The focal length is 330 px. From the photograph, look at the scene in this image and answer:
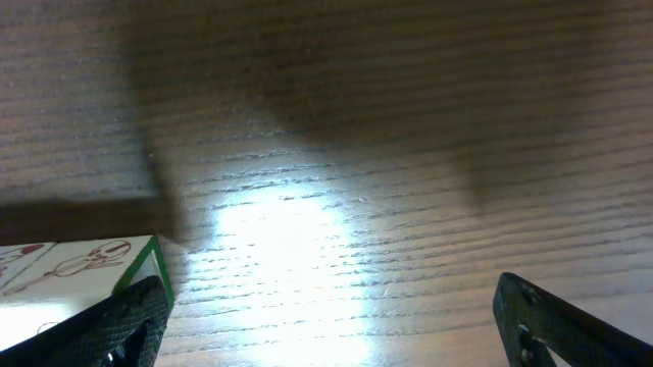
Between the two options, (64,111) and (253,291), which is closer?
(64,111)

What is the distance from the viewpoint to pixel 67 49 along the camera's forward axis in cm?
8.8

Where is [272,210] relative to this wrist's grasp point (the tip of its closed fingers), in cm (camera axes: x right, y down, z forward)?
(-1.7, -2.5, 1.5)

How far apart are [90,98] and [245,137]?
44 mm

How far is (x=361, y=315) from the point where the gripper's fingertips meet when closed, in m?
0.04

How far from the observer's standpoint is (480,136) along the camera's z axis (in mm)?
106

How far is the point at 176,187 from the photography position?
105 mm

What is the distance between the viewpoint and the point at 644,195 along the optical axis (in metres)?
0.12

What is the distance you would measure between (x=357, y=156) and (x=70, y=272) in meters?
0.09

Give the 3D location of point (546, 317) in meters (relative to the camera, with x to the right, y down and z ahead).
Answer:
(0.050, 0.030, 0.073)

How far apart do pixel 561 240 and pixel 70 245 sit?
17.4 centimetres

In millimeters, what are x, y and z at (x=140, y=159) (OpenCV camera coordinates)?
(-56, -7, 100)

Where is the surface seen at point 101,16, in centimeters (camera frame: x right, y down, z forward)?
(-5.8, -4.3, 8.6)

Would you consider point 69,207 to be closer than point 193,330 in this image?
Yes

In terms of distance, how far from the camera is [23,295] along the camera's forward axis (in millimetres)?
83

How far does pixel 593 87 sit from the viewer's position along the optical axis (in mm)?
103

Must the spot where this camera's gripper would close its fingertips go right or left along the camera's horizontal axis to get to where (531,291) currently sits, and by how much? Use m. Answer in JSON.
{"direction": "right", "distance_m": 0.051}

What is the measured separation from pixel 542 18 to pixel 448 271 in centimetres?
8.9

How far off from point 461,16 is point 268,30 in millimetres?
54

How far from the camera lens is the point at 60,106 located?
0.306 feet

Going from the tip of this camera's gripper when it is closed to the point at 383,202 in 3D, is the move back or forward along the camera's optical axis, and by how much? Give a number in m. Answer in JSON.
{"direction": "forward", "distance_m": 0.018}

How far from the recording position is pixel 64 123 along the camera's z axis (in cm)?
9.5

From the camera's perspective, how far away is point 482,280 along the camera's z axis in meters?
0.13

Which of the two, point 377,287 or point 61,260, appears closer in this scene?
point 61,260
